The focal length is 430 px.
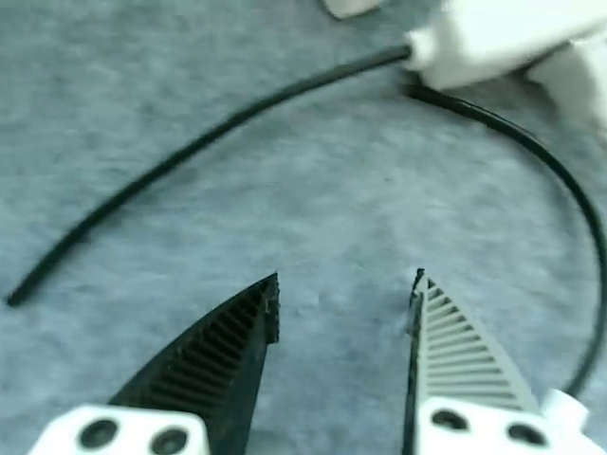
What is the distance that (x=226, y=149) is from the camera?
12.6cm

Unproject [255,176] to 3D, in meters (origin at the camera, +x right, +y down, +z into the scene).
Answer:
(-0.014, -0.015, 0.127)

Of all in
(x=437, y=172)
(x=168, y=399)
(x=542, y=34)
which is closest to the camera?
(x=168, y=399)

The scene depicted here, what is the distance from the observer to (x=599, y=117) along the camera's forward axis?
12.4 centimetres

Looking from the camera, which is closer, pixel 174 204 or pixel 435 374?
pixel 435 374

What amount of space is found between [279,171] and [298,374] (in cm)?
5.9

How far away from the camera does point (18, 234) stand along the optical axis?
0.117 m

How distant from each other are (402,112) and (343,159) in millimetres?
25

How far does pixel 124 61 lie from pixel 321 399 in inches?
4.45

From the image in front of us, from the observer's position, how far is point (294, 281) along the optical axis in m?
0.125

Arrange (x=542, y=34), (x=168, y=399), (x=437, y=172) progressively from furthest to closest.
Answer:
(x=437, y=172), (x=542, y=34), (x=168, y=399)

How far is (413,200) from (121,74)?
0.309 feet

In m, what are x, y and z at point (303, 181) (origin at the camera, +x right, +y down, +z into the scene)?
(0.000, -0.014, 0.128)

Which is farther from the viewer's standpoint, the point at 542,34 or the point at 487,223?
the point at 487,223

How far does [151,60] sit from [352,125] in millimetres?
63

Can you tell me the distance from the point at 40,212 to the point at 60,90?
0.116 ft

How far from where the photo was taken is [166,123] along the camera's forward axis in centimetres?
12.5

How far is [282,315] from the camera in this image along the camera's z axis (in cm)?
12.3

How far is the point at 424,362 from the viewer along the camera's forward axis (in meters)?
0.090

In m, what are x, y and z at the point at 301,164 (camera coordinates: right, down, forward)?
(0.000, -0.019, 0.128)

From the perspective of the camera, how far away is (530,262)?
13.4 cm

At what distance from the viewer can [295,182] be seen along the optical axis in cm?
12.8

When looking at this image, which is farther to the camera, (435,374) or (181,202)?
(181,202)
